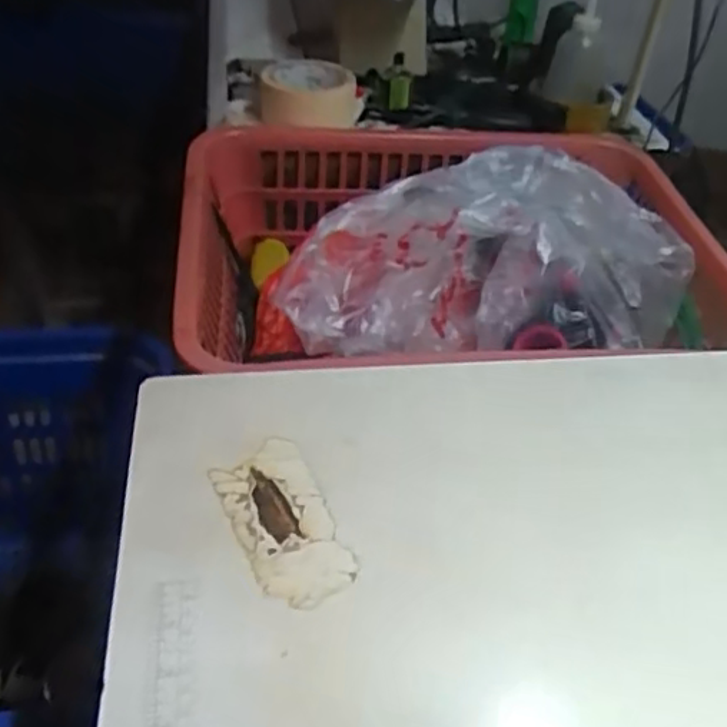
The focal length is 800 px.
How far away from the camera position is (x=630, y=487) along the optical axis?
45.0 cm

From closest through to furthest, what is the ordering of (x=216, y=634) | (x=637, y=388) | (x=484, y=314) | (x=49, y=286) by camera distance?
1. (x=216, y=634)
2. (x=637, y=388)
3. (x=484, y=314)
4. (x=49, y=286)

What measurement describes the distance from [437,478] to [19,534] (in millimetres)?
699

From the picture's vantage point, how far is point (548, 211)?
609mm

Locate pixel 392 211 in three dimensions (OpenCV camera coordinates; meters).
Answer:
(0.025, -0.127, 0.667)

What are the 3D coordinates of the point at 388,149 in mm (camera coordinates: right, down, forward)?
(26, -218, 811)

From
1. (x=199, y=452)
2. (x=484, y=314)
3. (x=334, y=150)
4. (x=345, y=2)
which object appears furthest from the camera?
(x=345, y=2)

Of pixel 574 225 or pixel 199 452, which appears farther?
pixel 574 225

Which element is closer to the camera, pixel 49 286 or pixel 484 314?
pixel 484 314

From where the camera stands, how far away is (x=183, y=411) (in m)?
0.498

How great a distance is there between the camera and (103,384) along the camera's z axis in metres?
0.856

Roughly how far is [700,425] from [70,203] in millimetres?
1288

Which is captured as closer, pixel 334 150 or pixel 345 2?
pixel 334 150

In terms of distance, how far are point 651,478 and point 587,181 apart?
253 millimetres

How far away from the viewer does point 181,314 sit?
1.912ft

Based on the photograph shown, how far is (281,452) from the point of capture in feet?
1.550

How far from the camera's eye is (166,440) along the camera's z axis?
475 mm

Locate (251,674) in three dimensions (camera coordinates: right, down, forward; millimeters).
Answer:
(-51, 140, 364)

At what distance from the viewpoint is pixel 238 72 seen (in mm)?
992

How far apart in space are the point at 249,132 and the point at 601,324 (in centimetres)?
40.5

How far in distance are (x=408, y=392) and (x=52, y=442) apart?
1.737 ft

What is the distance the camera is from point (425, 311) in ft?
2.081

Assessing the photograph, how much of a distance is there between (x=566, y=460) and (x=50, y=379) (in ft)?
1.951
